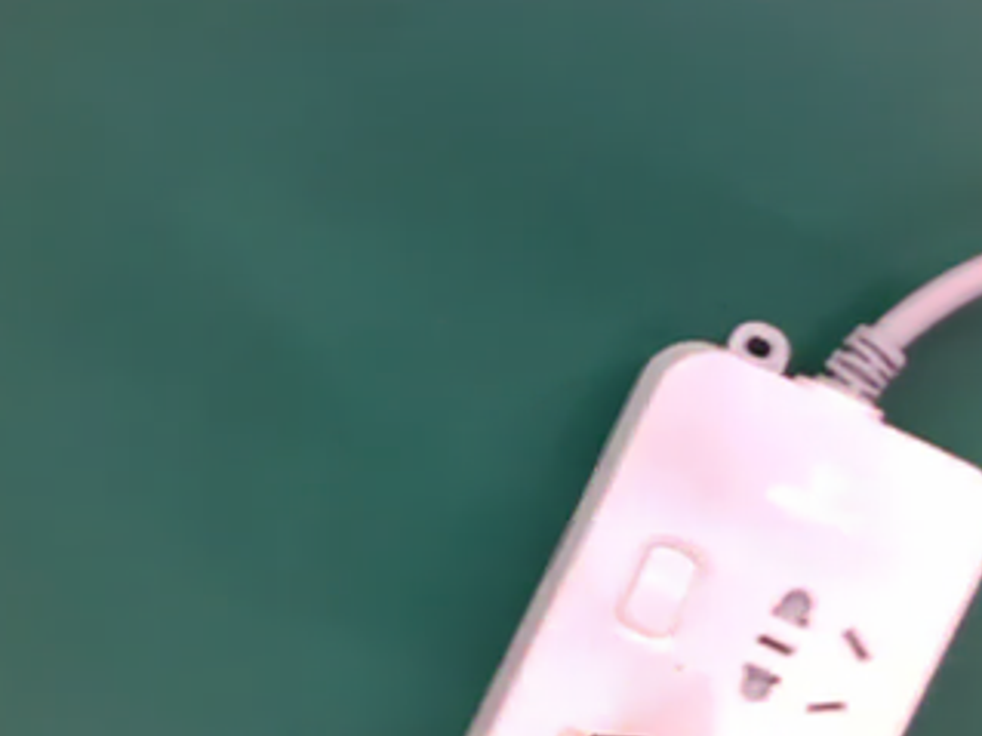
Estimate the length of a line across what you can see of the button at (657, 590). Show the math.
Physical span ≈ 1.8 cm
Edge pixels: (641, 633), (673, 550)
Span in pixels = √((673 − 641)² + (633 − 550)²) = 89 px
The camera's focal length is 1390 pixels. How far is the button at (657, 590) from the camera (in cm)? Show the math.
Distance = focal length × physical span ÷ span in pixels = 1390 × 1.8 ÷ 89 = 28.1 cm
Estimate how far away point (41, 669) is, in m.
0.304
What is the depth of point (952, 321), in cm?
29.7
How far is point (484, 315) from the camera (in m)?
0.297
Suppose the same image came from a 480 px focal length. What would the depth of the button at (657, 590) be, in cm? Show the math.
Distance = focal length × physical span ÷ span in pixels = 480 × 1.8 ÷ 89 = 9.7 cm
